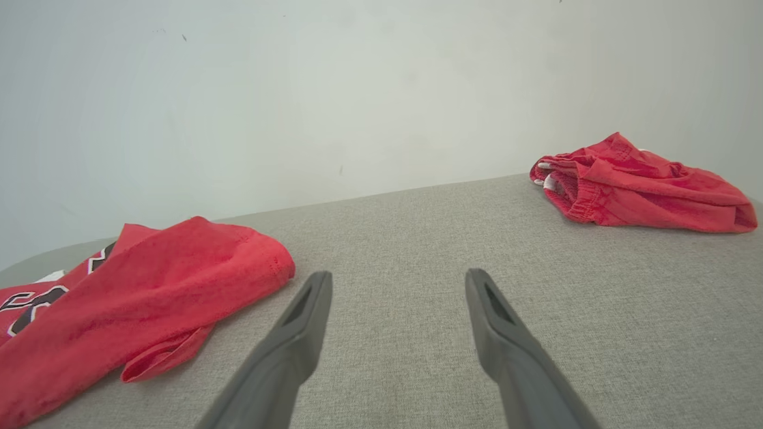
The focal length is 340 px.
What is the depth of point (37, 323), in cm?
20.9
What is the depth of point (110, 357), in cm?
21.3
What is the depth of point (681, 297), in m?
0.219
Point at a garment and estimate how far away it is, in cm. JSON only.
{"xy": [611, 185], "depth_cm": 27.4}
